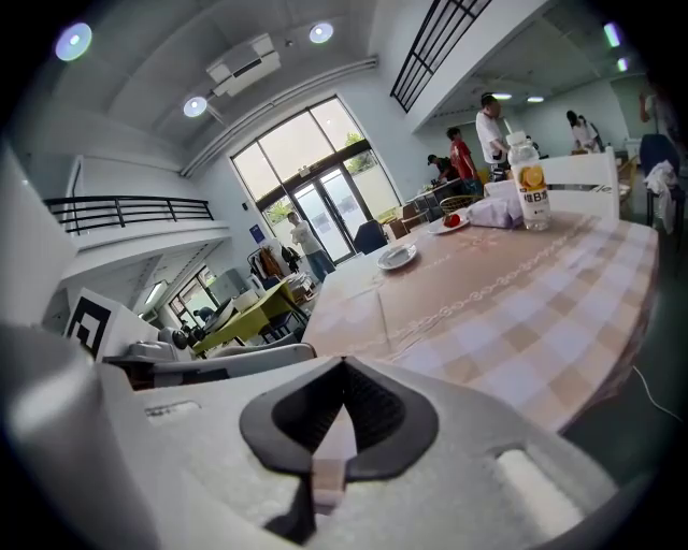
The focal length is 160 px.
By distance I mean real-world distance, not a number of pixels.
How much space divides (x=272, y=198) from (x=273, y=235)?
99.7 centimetres

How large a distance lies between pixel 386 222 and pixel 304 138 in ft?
10.108

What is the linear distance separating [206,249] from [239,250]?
39.46 inches

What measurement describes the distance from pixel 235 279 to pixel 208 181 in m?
2.969

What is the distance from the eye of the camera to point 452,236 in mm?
399

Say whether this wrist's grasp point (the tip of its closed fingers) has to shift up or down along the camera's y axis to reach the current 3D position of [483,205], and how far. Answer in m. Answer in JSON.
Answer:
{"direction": "up", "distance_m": 0.231}

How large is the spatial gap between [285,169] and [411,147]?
3.265 metres

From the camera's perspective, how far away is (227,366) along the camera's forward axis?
78mm

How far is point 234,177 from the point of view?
3436mm

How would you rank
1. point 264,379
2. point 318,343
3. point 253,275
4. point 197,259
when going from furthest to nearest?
1. point 197,259
2. point 253,275
3. point 318,343
4. point 264,379

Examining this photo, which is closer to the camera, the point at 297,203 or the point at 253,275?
the point at 253,275

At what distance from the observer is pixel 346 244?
13.679ft

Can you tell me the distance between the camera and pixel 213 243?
3606mm

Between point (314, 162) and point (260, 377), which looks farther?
point (314, 162)

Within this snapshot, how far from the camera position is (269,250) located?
3725mm

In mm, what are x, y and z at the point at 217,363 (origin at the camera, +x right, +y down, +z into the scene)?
(-77, 54, 76)

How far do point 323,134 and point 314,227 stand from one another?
2.486 meters

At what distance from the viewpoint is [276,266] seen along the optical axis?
3.753m

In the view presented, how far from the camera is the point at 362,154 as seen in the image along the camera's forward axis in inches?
144.91

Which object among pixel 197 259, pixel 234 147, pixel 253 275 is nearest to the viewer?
pixel 253 275

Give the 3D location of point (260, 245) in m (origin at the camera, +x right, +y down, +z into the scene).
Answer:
(-2.188, -0.759, 3.880)

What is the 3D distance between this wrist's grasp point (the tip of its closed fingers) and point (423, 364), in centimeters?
11.1

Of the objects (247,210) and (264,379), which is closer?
(264,379)

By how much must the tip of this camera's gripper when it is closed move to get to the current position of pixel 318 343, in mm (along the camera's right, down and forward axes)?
(-42, 74, 179)

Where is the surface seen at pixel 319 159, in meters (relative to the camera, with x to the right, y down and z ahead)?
(-0.648, -2.927, 3.580)

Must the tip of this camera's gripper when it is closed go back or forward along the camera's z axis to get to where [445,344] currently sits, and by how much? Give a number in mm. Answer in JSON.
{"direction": "forward", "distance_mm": 52}

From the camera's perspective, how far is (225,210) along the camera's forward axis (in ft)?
11.862
